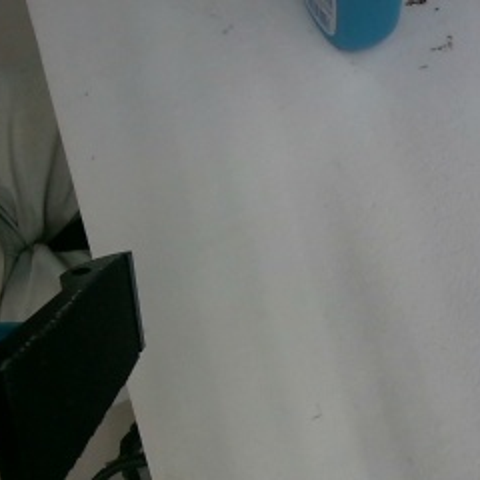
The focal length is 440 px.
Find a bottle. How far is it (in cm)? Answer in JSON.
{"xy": [355, 23], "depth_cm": 23.7}
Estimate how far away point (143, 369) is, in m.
0.251
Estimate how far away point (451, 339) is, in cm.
23.7
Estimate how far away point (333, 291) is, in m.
0.246
